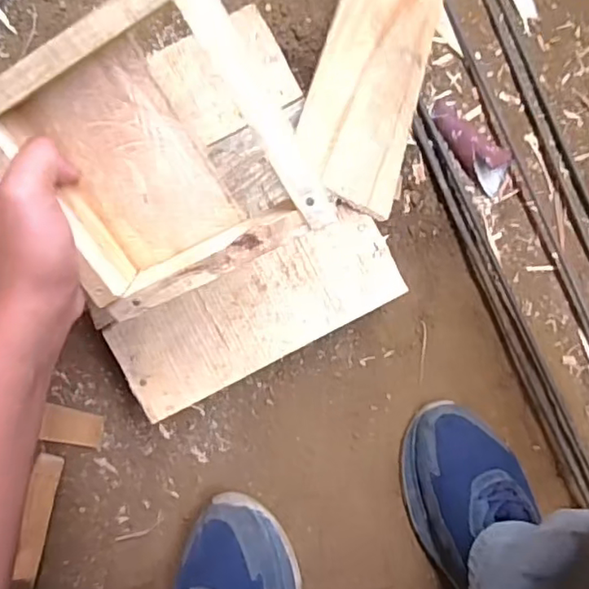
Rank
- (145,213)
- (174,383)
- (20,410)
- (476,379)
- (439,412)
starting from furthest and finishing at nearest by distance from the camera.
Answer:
(476,379), (439,412), (174,383), (145,213), (20,410)

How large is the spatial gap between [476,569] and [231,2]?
21.61 inches

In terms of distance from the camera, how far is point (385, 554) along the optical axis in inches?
21.40

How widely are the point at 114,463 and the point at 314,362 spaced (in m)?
0.222

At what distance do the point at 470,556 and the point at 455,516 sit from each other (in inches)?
1.31

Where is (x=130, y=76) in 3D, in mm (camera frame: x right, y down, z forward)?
(-91, -122, 328)

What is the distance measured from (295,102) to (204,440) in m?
0.322

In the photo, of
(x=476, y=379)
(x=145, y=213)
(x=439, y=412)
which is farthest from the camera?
(x=476, y=379)

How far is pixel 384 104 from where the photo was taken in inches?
19.45

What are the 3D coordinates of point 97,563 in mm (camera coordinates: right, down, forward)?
(-199, 271, 611)

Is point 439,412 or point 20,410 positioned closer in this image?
point 20,410

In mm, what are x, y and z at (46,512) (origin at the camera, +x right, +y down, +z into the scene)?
(-239, 211, 586)

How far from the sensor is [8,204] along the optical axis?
1.009 feet

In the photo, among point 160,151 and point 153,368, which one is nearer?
point 160,151

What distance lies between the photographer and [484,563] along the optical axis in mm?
461

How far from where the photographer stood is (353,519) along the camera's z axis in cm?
54.5

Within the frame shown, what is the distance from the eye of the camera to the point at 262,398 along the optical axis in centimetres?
55.4

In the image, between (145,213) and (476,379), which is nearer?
(145,213)

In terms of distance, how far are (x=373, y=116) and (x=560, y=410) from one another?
352 mm

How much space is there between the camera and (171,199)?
0.362 metres

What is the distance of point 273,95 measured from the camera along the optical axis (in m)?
0.473

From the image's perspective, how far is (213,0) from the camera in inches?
11.56

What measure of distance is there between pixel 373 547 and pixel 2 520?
335mm
